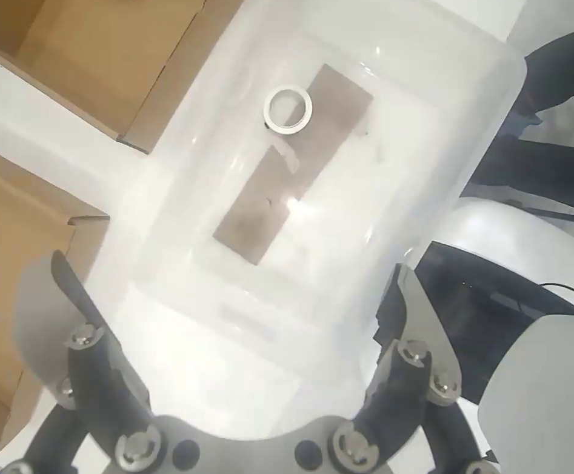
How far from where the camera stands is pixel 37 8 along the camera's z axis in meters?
0.287

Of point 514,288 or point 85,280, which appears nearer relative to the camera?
point 85,280

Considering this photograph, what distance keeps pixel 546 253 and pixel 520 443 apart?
62.6cm

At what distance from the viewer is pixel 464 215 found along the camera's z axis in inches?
27.88

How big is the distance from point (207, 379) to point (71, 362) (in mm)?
302

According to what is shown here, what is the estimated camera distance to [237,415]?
33.1 cm

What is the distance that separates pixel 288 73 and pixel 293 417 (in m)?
0.388

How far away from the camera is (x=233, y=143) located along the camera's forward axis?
12.27 inches

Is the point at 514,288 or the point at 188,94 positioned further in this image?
the point at 514,288

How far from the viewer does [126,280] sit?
0.318 meters

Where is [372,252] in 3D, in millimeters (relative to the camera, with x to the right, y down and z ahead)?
(92, 17, 326)

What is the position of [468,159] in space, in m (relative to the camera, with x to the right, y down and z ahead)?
(0.135, -0.057, 0.232)

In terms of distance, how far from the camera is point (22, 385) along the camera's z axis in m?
0.271

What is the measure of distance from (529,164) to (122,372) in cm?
93.1

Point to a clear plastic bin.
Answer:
(457, 56)

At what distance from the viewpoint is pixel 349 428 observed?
61 millimetres

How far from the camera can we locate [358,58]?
31.1 centimetres

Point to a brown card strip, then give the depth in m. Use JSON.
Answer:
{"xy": [251, 219], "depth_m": 0.318}

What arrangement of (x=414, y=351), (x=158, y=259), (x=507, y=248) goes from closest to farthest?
(x=414, y=351) < (x=158, y=259) < (x=507, y=248)

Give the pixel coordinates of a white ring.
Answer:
(288, 109)
